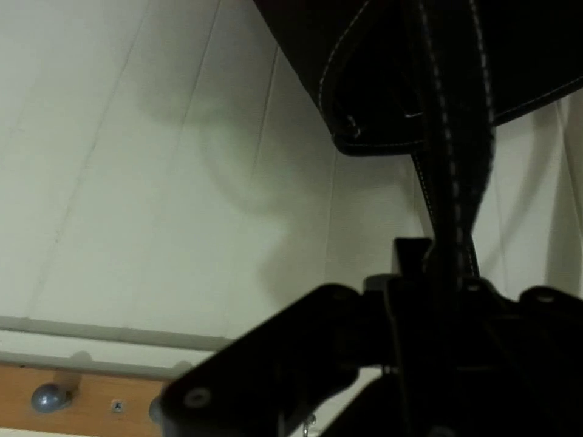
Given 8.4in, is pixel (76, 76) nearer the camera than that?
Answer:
no
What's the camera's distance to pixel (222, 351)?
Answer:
about 10.0cm
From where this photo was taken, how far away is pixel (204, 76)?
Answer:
about 49.7cm
